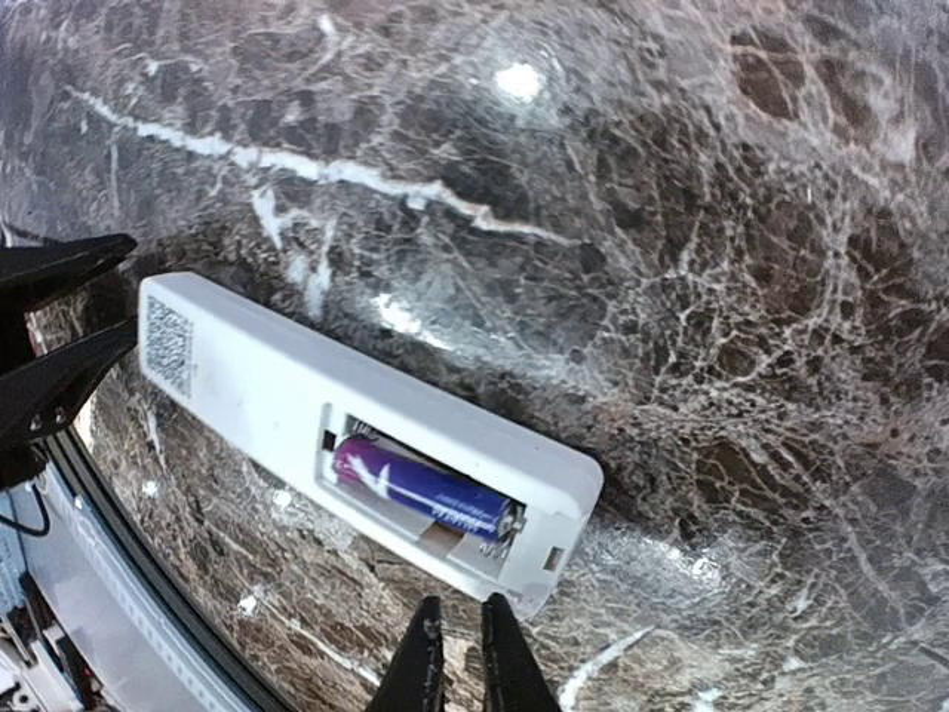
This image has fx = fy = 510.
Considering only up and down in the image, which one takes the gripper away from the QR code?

Down.

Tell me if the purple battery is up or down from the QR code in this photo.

Down.

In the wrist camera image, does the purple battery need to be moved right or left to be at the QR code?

Left.

